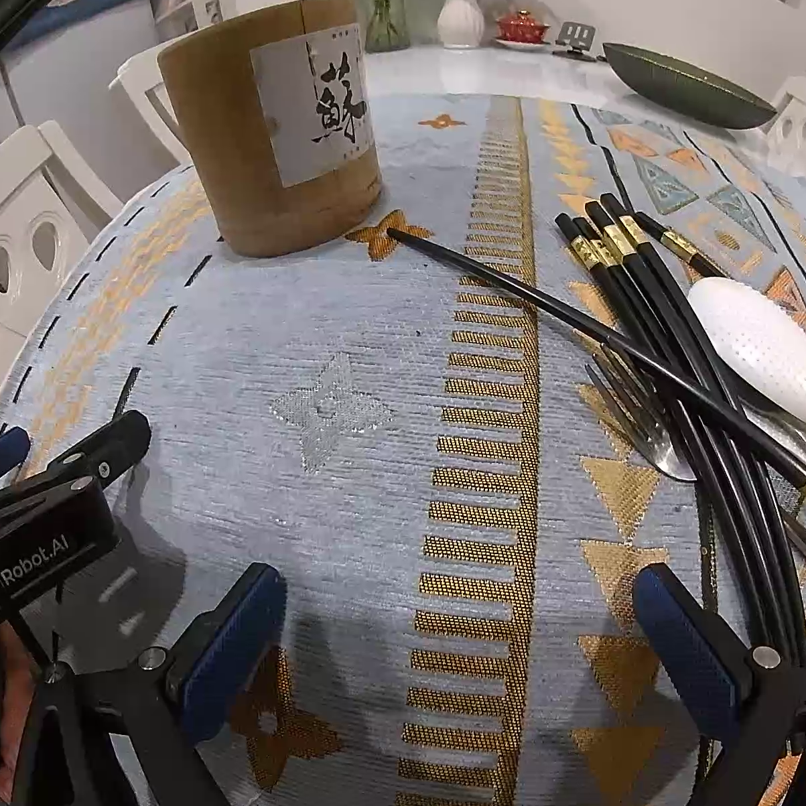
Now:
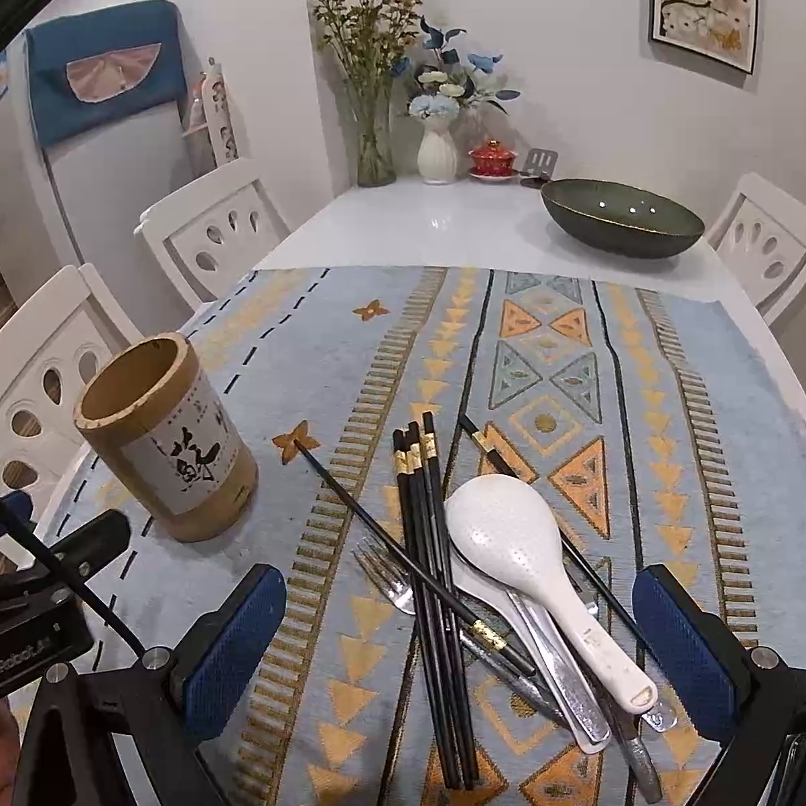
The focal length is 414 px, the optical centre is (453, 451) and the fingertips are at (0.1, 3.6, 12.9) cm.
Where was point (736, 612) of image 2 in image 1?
out of view
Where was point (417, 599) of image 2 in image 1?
[705, 451]
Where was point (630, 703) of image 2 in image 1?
out of view
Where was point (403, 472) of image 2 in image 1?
[601, 263]
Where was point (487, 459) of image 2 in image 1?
[690, 265]
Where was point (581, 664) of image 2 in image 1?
out of view
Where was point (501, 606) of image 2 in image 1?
[797, 450]
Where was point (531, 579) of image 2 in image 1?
out of view
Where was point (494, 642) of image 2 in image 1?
out of view
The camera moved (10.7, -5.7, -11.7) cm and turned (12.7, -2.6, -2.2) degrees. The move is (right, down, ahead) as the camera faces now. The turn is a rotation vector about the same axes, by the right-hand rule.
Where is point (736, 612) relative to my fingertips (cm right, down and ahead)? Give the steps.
Match in image 1: out of view, so can't triangulate
Depth by eye: about 20.9 cm
Right of the camera: about 18.6 cm
Down from the camera: about 10.5 cm
Offset = (right, down, depth) - fingertips = (18.6, 10.5, 20.9) - (0.1, 3.6, 12.9) = (18.5, 6.9, 8.0) cm
Between the fingers? no
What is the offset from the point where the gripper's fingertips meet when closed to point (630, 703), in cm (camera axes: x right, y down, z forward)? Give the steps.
Match in image 1: out of view, so can't triangulate
Depth by eye: about 16.2 cm
Right of the camera: about 8.7 cm
Down from the camera: about 12.3 cm
Offset = (right, down, depth) - fingertips = (8.7, 12.3, 16.2) - (0.1, 3.6, 12.9) = (8.6, 8.7, 3.3) cm
Between the fingers? no
